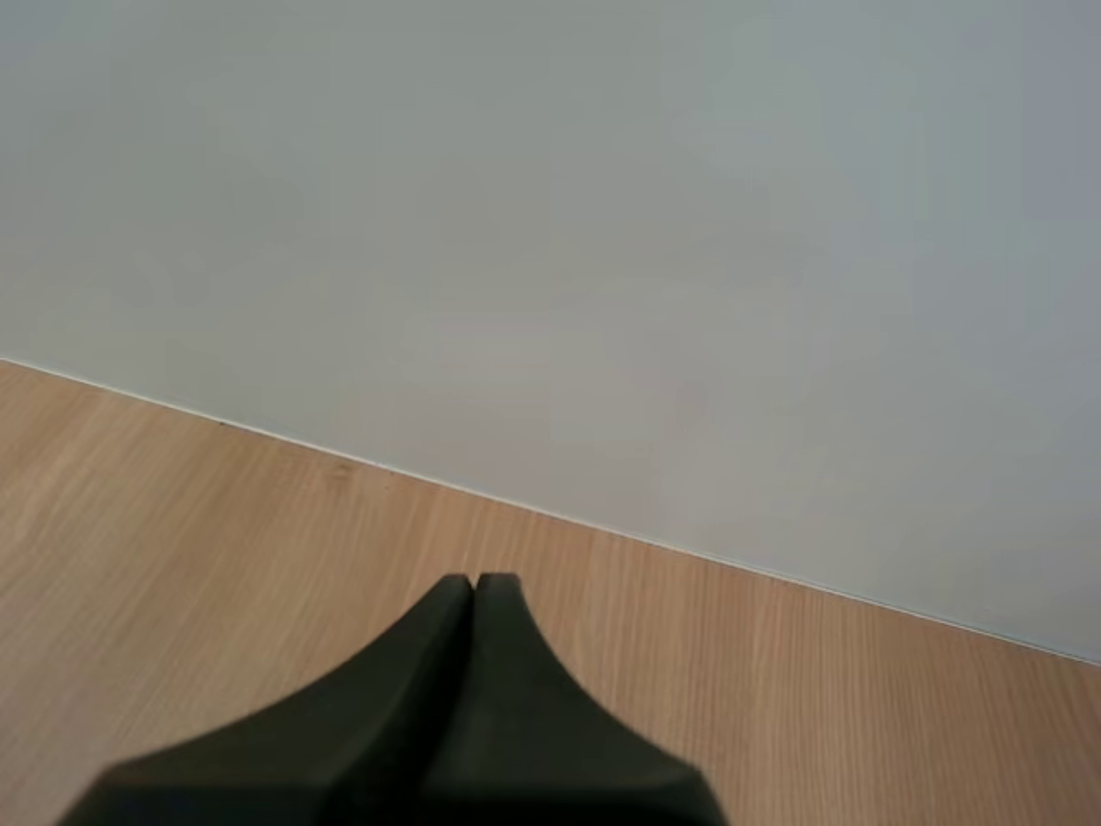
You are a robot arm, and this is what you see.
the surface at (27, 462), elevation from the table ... 0.0 in
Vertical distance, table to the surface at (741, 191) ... 7.7 in
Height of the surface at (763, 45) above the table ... 9.2 in
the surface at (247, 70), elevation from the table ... 7.6 in
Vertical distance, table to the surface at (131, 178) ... 5.6 in
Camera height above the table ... 11.5 in
